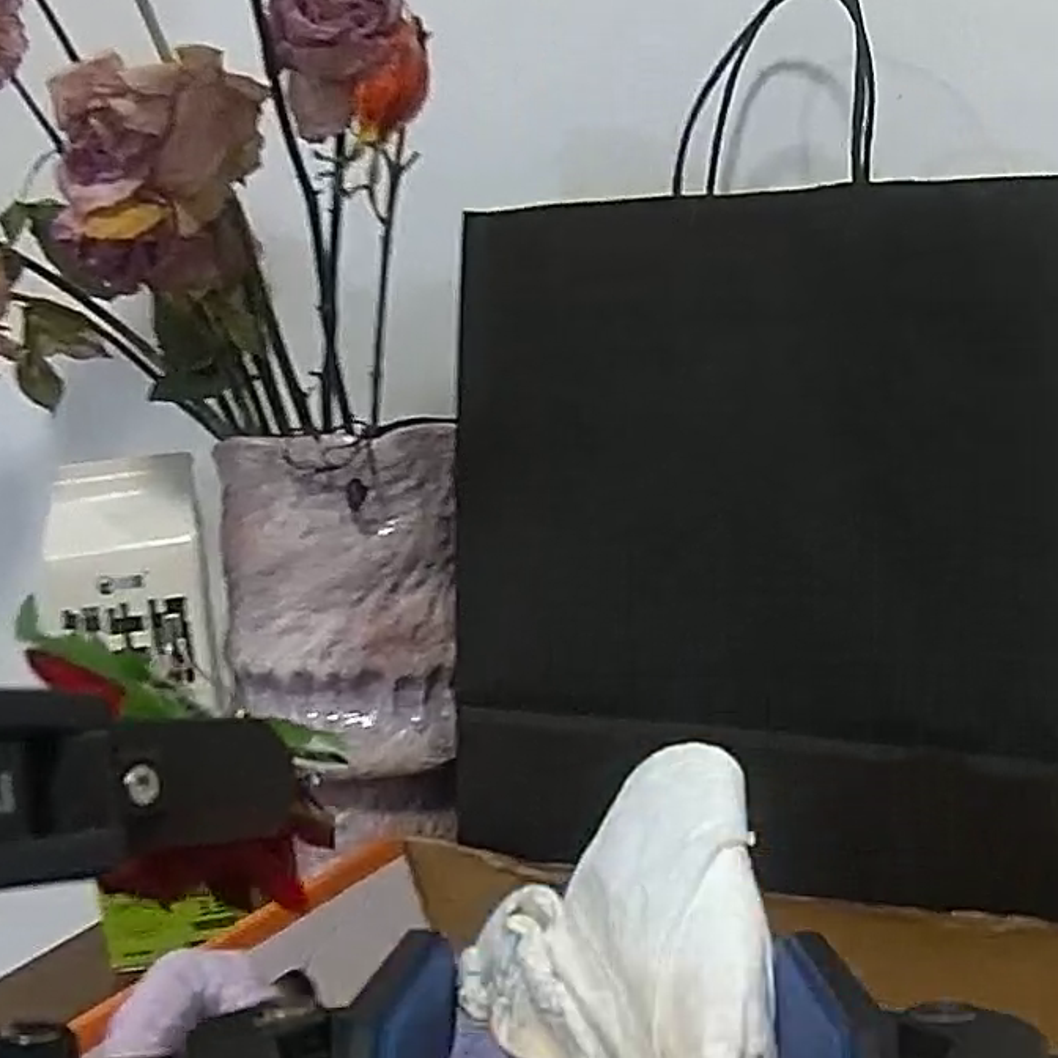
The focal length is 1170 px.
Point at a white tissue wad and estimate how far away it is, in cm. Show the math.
Location: (625, 992)
Opposite edges: (488, 1027), (772, 1005)
Apparent size = √((772 - 488)² + (1027 - 1005)²) = 285 px
Real size ≈ 3.1 cm
Depth = focal length · real size / apparent size = 1170 · 3.1 / 285 = 12.7 cm
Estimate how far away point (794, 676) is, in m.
0.417
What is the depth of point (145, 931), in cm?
50.3
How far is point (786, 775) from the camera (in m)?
0.424
